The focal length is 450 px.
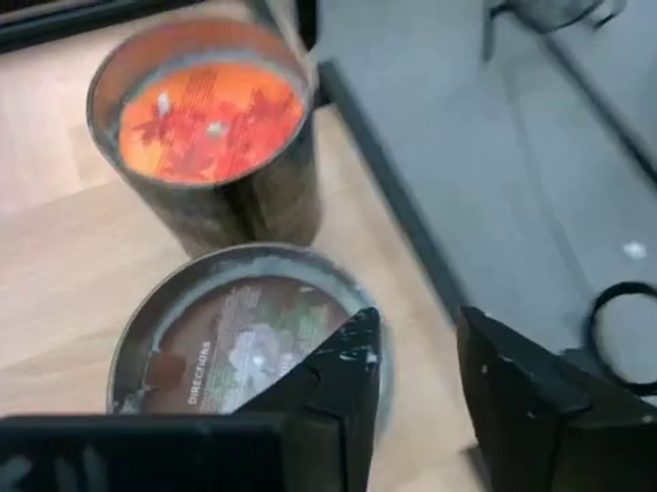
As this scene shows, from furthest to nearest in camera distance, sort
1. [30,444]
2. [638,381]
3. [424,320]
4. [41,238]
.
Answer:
[638,381] > [41,238] > [424,320] > [30,444]

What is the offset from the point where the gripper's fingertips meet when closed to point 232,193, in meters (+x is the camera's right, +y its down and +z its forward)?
(-0.054, -0.037, 0.047)

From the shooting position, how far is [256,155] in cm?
17.3

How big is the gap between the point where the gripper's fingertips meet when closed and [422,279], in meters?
0.12

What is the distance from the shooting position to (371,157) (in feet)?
0.73

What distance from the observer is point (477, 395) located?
87mm

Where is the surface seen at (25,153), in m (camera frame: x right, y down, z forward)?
(-0.274, -0.084, 0.433)

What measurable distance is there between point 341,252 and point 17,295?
0.516 ft

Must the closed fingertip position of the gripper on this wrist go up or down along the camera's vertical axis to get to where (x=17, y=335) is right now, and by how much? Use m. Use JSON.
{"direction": "down", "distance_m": 0.022}

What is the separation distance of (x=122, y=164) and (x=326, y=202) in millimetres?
112

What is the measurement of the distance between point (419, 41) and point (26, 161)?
1.47 metres

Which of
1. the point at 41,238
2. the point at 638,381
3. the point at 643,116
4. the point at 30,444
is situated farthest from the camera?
the point at 643,116

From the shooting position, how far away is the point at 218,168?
0.17 m

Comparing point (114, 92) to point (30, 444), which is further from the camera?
point (114, 92)

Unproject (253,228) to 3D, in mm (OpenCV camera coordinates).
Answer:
(-29, -7, 181)

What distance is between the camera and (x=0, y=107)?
17.86 inches

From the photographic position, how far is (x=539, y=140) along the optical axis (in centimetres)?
140.9

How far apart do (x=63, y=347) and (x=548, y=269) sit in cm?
126.9

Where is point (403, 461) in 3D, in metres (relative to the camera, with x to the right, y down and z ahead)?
(0.033, 0.095, 0.193)

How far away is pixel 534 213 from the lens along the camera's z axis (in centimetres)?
130.3

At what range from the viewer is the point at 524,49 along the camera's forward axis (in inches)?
61.70

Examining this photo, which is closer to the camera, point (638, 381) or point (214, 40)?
point (214, 40)

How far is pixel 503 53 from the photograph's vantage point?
1559mm

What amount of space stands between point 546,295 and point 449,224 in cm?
34.4

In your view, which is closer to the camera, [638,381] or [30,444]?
[30,444]

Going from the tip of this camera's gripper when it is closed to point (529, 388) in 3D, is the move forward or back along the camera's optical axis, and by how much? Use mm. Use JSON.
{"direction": "back", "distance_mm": 44}

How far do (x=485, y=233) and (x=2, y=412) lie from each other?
48.97 inches
